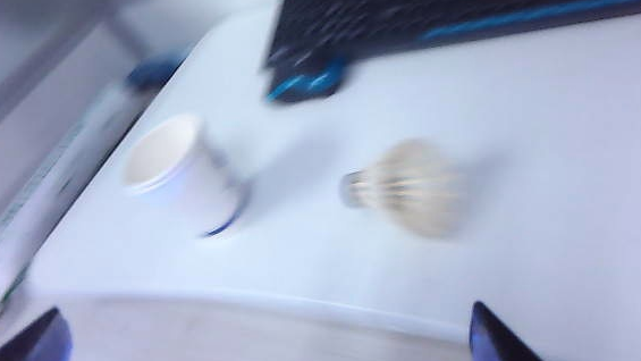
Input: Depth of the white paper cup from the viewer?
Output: Around 15.0 inches.
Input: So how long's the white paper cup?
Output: Around 4.0 inches.
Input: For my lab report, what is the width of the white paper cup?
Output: Around 2.5 inches.
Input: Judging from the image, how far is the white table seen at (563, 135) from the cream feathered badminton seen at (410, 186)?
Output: Around 4.1 inches.
